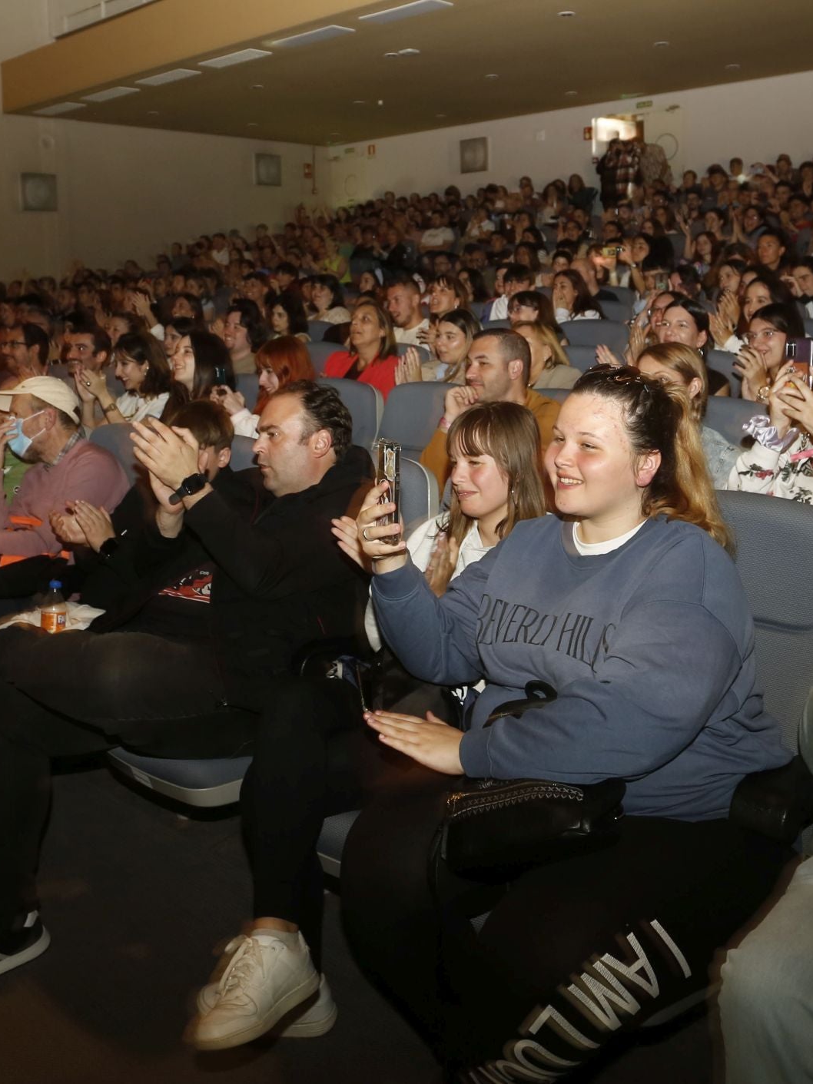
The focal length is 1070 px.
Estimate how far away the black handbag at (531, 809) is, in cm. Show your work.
Opposite edges: (483, 879), (618, 779)
True size: about 22.4 cm
Apparent size = sqrt((618 - 483)^2 + (879 - 779)^2) = 168 px
Distance = focal length * true size / apparent size = 1070 * 22.4 / 168 = 142.7 cm
